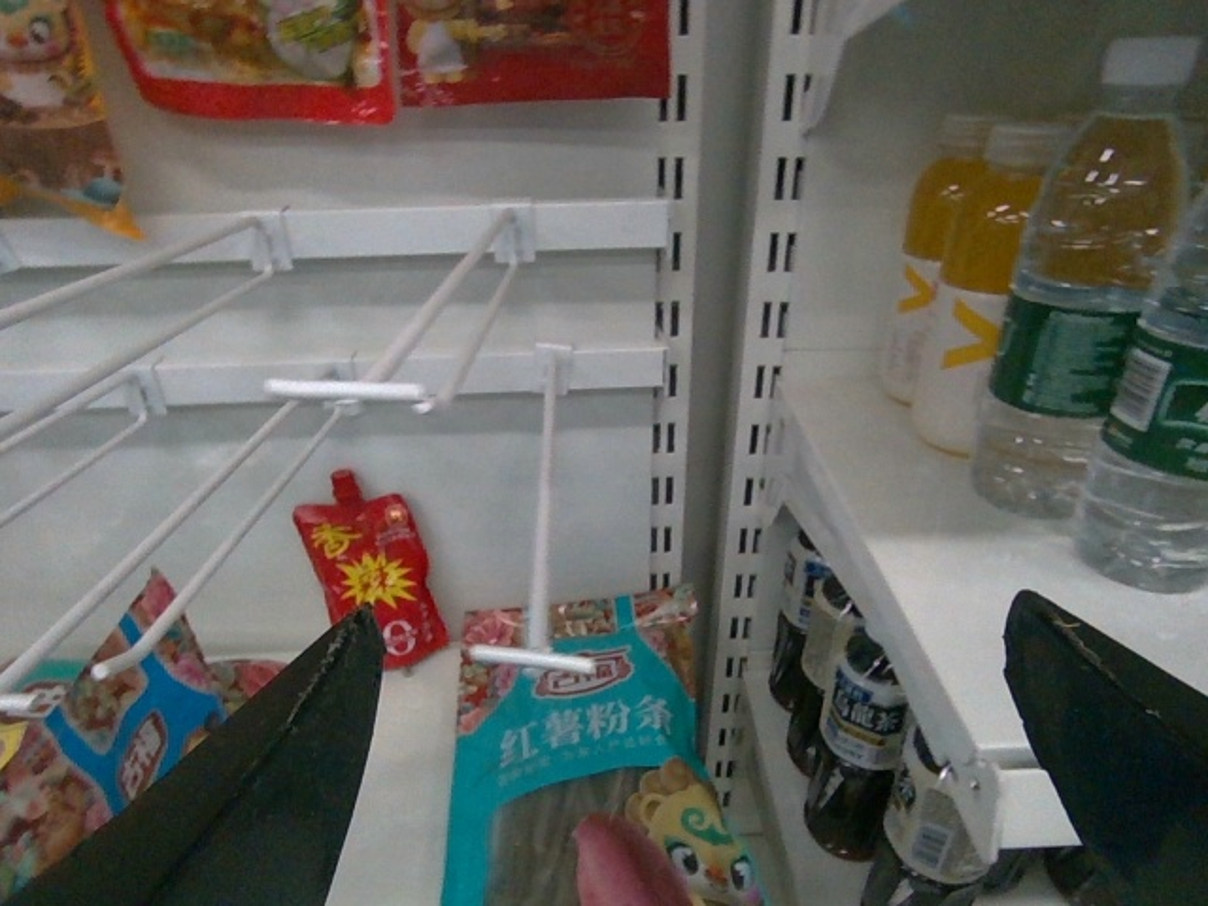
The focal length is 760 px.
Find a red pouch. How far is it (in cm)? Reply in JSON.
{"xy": [363, 542], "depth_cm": 59.7}
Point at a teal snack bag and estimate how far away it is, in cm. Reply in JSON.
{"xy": [586, 801], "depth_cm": 47.6}
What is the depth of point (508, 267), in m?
0.508
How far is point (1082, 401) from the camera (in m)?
0.361
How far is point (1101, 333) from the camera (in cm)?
34.5
